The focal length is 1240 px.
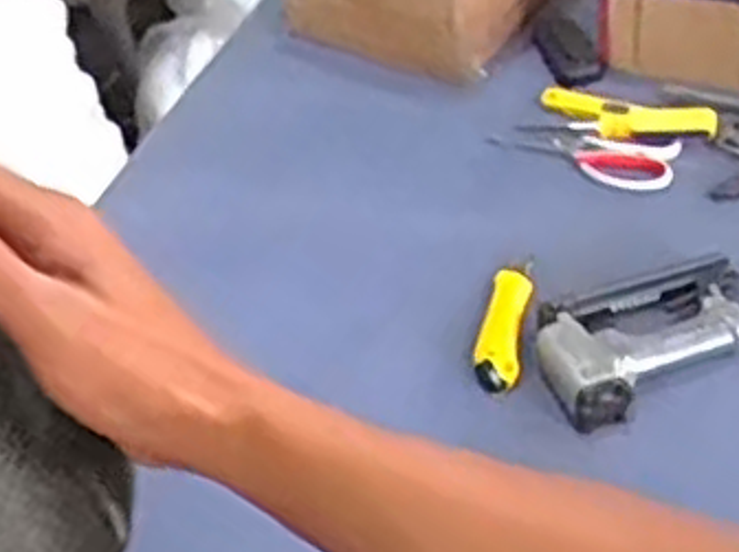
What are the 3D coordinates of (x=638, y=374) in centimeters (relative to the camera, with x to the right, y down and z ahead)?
(21.4, 7.8, 96.4)

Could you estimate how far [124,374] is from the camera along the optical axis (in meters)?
0.405

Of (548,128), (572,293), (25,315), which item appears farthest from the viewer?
(548,128)

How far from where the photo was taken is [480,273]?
3.716ft

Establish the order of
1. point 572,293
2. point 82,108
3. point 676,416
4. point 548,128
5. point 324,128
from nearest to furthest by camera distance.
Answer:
point 676,416, point 572,293, point 548,128, point 324,128, point 82,108

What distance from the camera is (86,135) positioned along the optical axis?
7.269ft

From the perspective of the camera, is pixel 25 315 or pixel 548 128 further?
pixel 548 128

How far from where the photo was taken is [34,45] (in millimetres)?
2103

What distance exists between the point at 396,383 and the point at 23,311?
0.701m

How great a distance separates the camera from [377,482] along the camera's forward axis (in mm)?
423

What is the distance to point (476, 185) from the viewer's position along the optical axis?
1220 mm

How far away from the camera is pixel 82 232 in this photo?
42.8 cm

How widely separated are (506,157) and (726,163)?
21.6cm

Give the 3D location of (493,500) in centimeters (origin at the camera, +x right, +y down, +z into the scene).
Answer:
(4.3, 7.7, 42.0)

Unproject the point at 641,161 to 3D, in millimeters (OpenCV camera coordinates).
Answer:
(262, -111, 1187)

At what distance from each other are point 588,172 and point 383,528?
81.9 centimetres

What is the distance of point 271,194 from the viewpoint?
1377mm

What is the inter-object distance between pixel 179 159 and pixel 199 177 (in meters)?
0.035

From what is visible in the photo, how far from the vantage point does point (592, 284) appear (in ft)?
3.580

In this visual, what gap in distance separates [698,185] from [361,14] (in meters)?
0.423

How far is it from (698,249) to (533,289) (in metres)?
0.160

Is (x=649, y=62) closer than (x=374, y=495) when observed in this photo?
No

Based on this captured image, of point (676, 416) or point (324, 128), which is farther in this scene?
point (324, 128)
